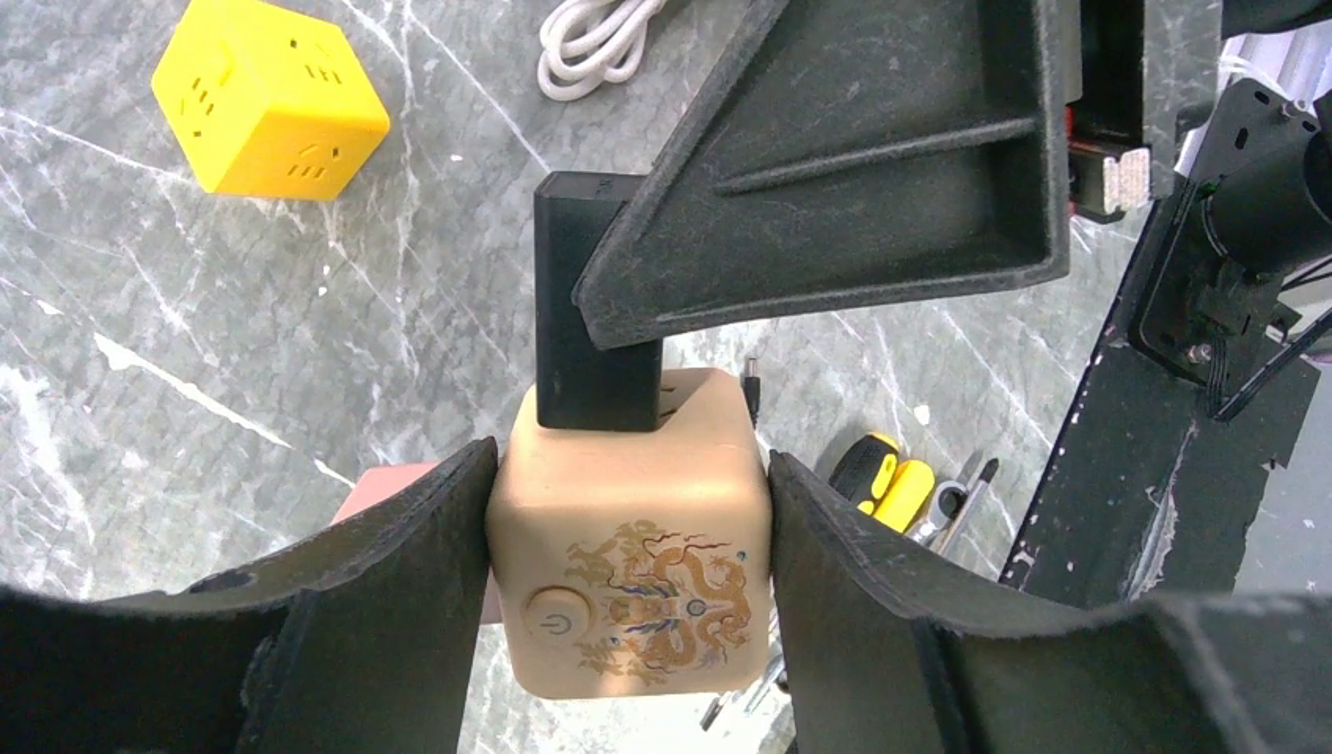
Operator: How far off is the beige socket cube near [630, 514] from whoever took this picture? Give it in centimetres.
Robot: 12.6cm
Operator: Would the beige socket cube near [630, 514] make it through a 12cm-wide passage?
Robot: yes
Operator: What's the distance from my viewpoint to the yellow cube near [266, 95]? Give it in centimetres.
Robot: 25.5cm
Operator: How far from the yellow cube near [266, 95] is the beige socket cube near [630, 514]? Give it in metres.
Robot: 0.235m
